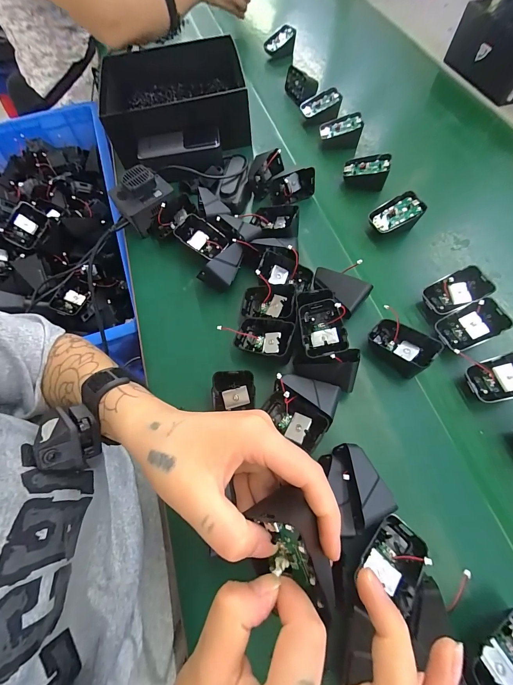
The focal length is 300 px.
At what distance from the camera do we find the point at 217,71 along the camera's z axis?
55.3 centimetres

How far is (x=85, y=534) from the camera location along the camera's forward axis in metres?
0.254

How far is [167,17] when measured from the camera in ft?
2.052

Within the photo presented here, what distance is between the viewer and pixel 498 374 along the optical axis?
0.325m

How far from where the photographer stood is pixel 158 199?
42.5 centimetres

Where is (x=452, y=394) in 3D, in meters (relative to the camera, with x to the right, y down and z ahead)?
(0.224, 0.059, 0.341)

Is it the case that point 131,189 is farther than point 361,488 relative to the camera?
Yes

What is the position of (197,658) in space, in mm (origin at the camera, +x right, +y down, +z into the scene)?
(-29, 154, 145)

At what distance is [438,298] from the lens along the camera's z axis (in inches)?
14.87

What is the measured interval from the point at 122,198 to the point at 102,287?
159 millimetres

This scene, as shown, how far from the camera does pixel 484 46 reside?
22.25 inches

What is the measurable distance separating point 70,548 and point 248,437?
0.179m

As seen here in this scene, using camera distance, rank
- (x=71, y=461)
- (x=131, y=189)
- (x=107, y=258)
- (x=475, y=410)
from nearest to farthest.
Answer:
1. (x=71, y=461)
2. (x=475, y=410)
3. (x=131, y=189)
4. (x=107, y=258)

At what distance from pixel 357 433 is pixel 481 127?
0.646 meters

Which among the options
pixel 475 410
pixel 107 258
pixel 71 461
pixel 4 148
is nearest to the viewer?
pixel 71 461

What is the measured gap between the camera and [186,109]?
0.468 meters

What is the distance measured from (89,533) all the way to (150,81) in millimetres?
760

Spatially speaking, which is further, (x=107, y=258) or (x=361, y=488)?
(x=107, y=258)

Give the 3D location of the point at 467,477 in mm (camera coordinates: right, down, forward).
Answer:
(224, 143, 316)

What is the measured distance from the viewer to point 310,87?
1.898ft

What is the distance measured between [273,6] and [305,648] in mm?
1541

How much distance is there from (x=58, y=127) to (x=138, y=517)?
870 millimetres
